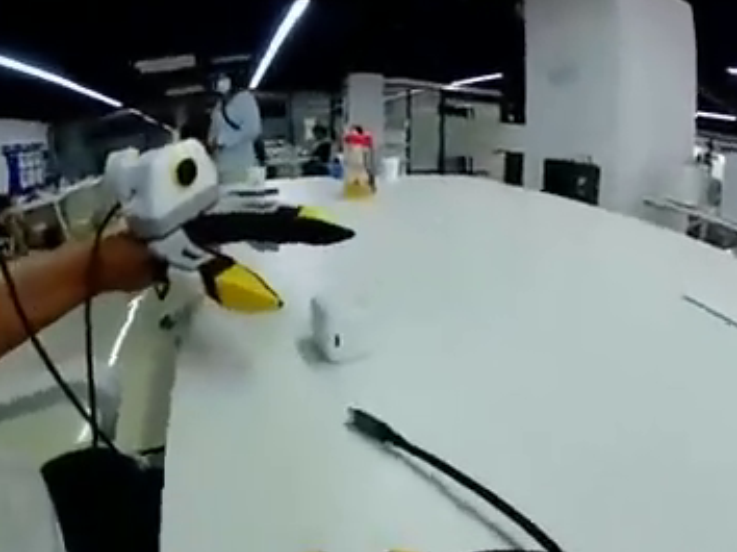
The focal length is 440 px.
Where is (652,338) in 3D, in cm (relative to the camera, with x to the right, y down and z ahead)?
(26.6, 4.5, 34.7)

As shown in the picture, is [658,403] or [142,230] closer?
[658,403]

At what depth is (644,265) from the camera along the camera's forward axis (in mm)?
613

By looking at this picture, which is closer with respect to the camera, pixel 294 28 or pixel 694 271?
pixel 694 271

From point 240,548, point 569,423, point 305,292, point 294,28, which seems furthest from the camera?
point 294,28

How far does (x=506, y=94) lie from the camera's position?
3.757m

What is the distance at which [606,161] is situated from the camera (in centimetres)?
278.2

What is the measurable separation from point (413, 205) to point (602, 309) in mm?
670

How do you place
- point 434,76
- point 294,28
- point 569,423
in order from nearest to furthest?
point 569,423 < point 294,28 < point 434,76

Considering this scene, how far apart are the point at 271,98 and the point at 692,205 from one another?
226.97 inches

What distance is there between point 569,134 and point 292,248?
3182 millimetres

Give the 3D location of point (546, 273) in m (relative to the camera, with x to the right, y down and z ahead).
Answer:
(0.222, -0.009, 0.521)

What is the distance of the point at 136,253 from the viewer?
0.338m

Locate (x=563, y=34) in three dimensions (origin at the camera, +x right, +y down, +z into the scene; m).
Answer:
(1.541, -2.037, 2.925)

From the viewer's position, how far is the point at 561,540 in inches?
5.76

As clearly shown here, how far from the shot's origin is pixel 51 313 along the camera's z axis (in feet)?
1.045

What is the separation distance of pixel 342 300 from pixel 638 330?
0.284m

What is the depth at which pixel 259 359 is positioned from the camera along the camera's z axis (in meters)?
0.300

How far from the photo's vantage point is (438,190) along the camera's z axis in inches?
54.70

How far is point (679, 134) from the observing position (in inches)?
108.87

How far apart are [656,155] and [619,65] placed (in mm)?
740

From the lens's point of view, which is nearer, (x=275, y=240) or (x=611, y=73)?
(x=275, y=240)

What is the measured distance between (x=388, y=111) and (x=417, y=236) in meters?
6.459
